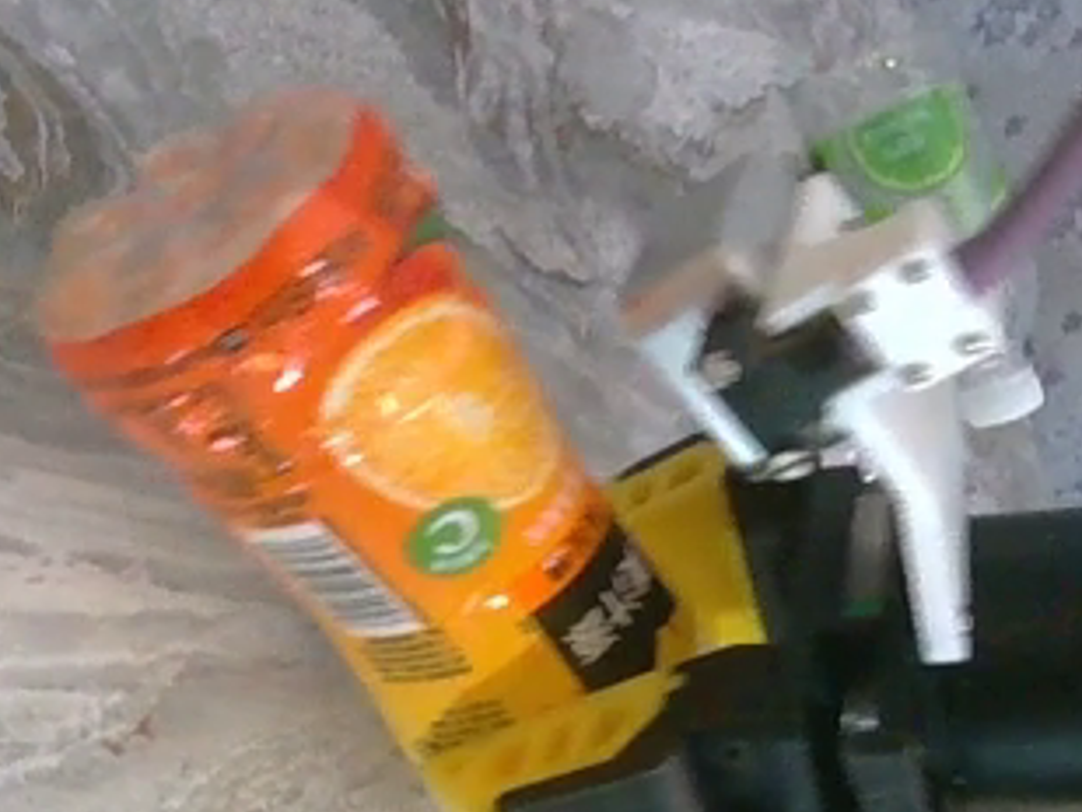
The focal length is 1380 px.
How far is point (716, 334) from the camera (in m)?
0.204
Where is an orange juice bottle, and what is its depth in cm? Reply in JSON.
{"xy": [267, 316], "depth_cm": 19.7}
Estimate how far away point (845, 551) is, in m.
0.237
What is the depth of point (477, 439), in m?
0.222
